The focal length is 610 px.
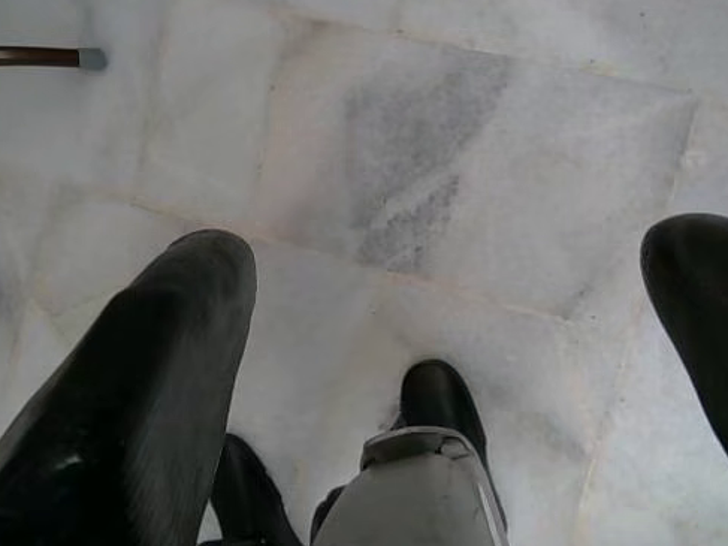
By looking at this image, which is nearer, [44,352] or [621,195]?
[621,195]

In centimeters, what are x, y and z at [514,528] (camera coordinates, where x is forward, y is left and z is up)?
(60.0, -14.7, -24.9)

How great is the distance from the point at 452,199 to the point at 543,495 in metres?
0.302

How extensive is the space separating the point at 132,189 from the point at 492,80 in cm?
41.5

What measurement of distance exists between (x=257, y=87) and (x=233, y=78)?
0.101ft

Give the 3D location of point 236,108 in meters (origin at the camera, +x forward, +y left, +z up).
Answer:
(0.651, 0.140, 0.181)

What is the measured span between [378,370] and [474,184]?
212mm

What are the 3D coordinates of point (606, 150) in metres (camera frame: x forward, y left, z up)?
(0.574, -0.235, 0.119)

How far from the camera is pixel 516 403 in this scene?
596 mm

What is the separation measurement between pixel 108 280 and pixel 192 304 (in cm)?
66.3

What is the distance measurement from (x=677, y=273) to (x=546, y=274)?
51.3 centimetres

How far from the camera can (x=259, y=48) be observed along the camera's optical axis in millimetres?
646

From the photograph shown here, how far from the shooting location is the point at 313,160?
633 millimetres

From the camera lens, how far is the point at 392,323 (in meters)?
0.618

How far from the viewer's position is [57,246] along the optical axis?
69.8 centimetres

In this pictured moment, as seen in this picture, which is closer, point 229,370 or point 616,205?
point 229,370

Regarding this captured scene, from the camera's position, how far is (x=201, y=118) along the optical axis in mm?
660

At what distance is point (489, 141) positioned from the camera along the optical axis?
0.596 m

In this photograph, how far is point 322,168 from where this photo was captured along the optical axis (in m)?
0.631

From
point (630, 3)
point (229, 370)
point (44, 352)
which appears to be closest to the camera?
point (229, 370)

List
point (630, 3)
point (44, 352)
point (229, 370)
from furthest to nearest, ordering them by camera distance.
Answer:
1. point (44, 352)
2. point (630, 3)
3. point (229, 370)

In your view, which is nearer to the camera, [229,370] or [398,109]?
[229,370]

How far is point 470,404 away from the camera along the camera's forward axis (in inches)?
23.23
